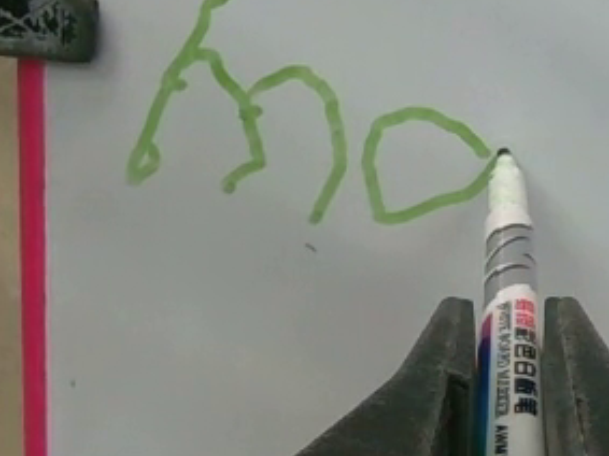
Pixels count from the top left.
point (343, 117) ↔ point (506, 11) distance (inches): 2
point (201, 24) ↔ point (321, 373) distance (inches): 4
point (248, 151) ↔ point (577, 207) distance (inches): 3
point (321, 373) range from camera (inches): 10
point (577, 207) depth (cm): 22
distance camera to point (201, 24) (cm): 22
